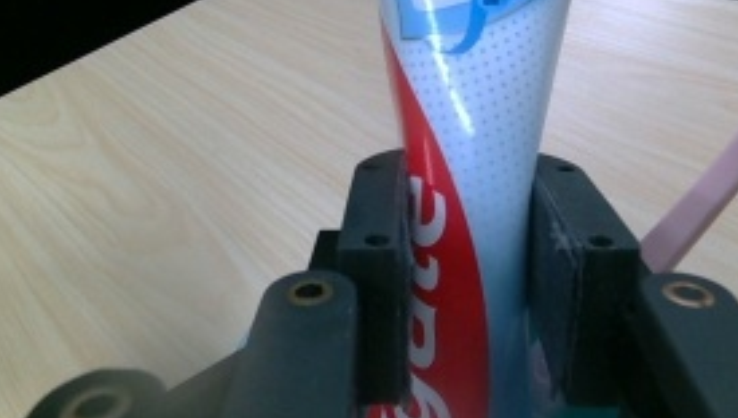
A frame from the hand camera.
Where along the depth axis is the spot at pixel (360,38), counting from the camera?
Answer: ~39.4 centimeters
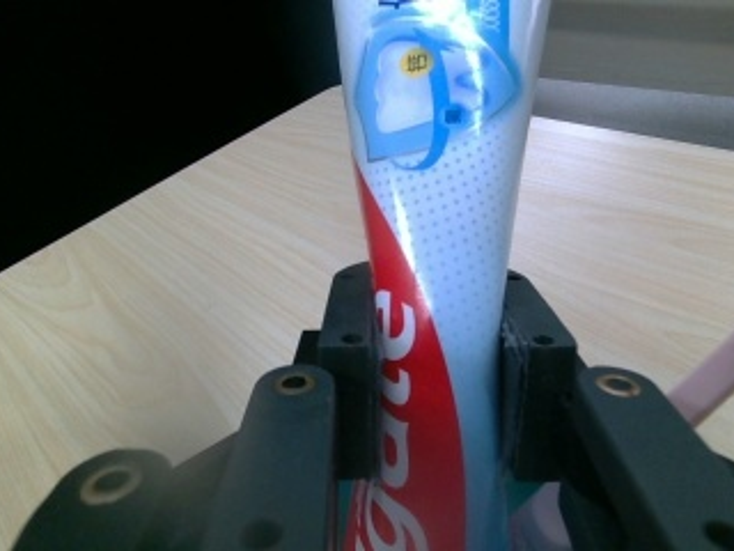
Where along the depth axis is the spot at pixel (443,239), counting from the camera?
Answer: ~8.2 centimeters
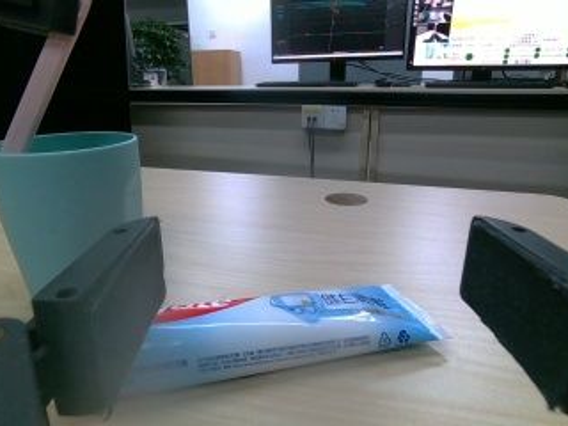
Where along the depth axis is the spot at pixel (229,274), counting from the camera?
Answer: ~28.4 centimeters
